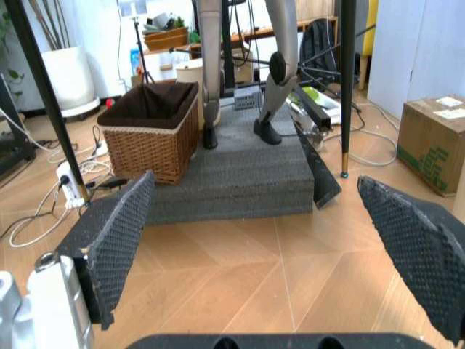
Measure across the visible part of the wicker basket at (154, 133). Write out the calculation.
Actual span: about 44.6 cm
Opposite edges: (102, 133), (198, 133)
Span in pixels = 198 - 102 = 96 px
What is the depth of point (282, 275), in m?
0.729
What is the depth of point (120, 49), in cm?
242.4
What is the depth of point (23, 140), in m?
1.674
